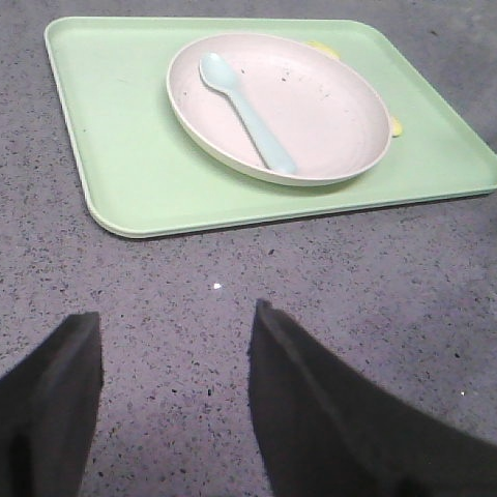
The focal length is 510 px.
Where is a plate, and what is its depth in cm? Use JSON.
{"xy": [323, 111], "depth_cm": 47.5}
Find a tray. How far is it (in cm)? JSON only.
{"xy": [150, 181], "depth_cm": 38.6}
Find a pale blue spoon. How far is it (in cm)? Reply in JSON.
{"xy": [217, 72], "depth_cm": 46.8}
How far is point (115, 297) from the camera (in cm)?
31.9
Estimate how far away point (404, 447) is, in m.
0.07
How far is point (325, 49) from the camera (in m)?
0.55
